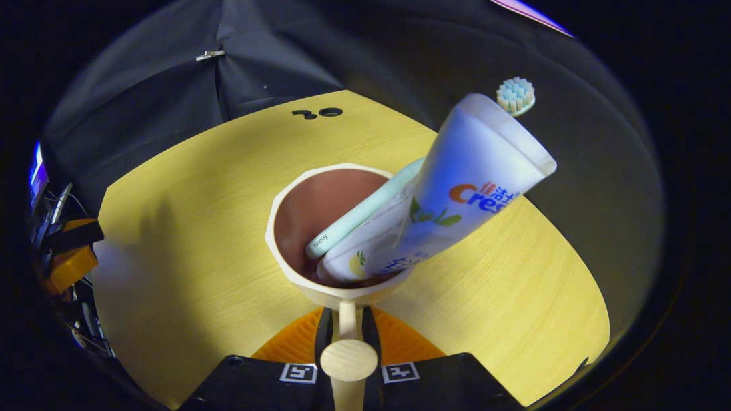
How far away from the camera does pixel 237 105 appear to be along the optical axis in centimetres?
65.9

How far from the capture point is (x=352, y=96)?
0.524 m

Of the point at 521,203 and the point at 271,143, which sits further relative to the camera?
the point at 271,143

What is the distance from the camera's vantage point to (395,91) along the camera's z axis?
402mm

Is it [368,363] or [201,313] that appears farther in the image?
[201,313]

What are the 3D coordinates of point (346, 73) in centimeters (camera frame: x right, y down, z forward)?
(-4.0, -39.7, 46.4)

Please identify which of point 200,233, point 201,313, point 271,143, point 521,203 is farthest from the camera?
point 271,143

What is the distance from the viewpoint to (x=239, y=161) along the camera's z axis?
0.315 metres

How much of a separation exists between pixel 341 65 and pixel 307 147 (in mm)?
320

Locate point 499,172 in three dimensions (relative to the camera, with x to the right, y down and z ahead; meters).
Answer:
(0.033, -0.009, 0.044)

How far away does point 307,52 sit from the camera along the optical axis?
1.521 ft

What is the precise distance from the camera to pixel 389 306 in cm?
17.8

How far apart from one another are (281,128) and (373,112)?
0.686ft

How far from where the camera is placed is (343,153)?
13.11 inches

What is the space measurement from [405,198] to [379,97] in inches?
19.46

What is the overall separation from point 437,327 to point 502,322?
8.1 centimetres

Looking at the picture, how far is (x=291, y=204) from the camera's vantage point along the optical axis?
0.119m

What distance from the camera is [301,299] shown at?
6.94 inches

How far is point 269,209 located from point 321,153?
5.54 inches

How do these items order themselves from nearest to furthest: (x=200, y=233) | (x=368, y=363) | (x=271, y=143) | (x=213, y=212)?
(x=368, y=363), (x=200, y=233), (x=213, y=212), (x=271, y=143)

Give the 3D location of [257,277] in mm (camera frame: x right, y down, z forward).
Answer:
(-109, 83, 187)

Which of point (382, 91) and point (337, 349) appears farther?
point (382, 91)

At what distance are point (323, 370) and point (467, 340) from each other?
0.168m
